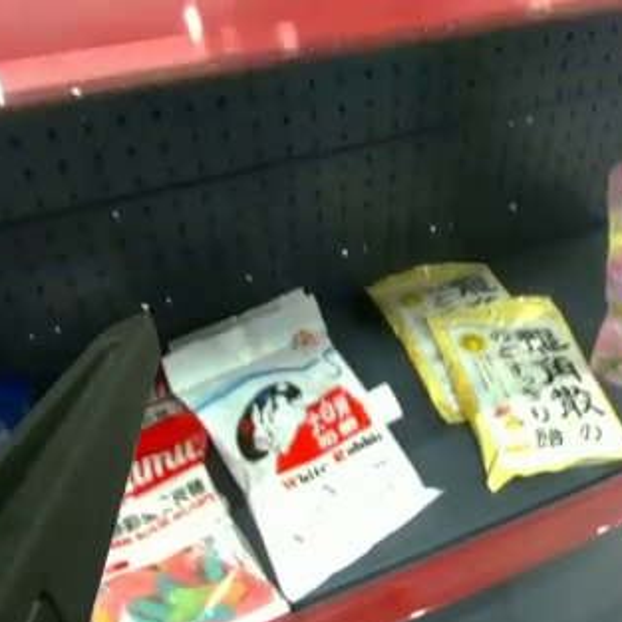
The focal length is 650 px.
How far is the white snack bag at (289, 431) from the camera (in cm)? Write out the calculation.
Actual size ≈ 21.3 cm
Opposite edges: (225, 331), (365, 550)
Apparent size = √((365 − 225)² + (550 − 331)²) = 260 px
Depth = focal length × actual size ÷ apparent size = 650 × 21.3 ÷ 260 = 53.2 cm
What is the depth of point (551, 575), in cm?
88.9
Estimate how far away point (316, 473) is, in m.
0.491
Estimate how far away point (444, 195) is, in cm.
64.3
